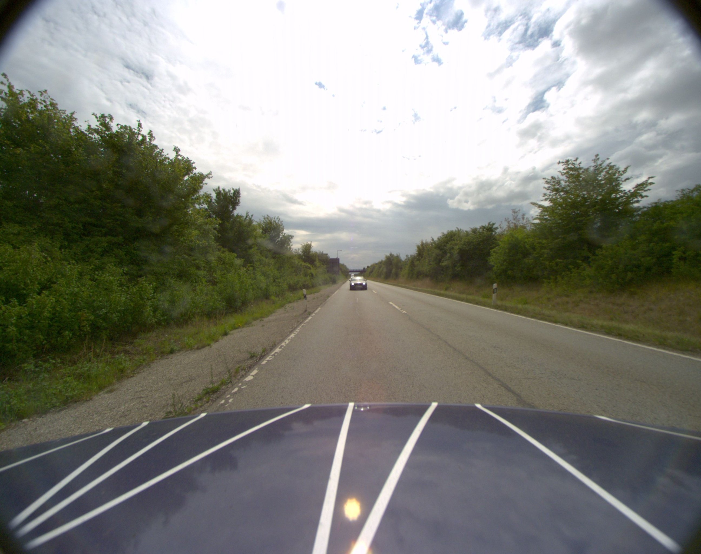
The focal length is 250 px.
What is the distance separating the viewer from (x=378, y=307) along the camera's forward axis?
12.4 meters

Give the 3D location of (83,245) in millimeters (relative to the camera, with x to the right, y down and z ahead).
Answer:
(-7637, -976, 7016)

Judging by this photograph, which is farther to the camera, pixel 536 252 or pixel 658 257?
pixel 536 252

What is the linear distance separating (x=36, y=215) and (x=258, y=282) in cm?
868

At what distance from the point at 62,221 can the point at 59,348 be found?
14.9 ft

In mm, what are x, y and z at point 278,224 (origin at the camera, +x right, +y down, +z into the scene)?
(-8567, -6425, 28961)

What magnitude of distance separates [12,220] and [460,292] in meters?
22.4

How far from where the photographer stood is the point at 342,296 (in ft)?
63.8

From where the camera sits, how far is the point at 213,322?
9543 millimetres

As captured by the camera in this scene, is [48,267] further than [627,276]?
No

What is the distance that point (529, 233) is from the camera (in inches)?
619

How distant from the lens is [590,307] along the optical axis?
9788mm

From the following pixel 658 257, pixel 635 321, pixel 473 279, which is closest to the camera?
pixel 635 321

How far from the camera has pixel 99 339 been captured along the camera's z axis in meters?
5.65

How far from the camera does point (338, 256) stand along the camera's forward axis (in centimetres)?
5795

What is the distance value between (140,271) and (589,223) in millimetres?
19250

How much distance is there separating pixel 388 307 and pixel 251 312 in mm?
6636

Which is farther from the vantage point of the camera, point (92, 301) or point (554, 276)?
point (554, 276)

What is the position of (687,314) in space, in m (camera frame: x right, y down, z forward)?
(9.65, 1.01, 7.08)

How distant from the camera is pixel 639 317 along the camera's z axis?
26.2 feet

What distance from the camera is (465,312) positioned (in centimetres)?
1015

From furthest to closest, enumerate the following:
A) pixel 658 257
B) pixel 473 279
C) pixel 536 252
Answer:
pixel 473 279, pixel 536 252, pixel 658 257

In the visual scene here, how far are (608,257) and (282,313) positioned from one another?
14884mm
